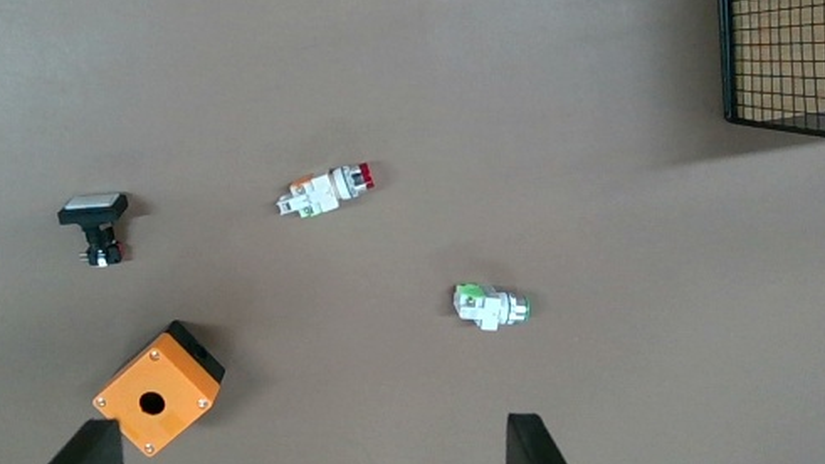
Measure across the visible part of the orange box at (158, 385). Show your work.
Physical size ≈ 7.5 cm
Endpoints: (132, 359), (194, 421)
Size in pixels = √((194 - 132)² + (421 - 359)²) = 88 px
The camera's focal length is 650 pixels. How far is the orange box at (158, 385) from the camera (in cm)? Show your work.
Depth = focal length × physical size / size in pixels = 650 × 7.5 / 88 = 55.4 cm
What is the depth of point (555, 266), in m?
0.600
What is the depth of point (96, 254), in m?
0.573
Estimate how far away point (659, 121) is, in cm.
57.4
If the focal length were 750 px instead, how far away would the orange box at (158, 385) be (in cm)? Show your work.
Depth = focal length × physical size / size in pixels = 750 × 7.5 / 88 = 63.9 cm
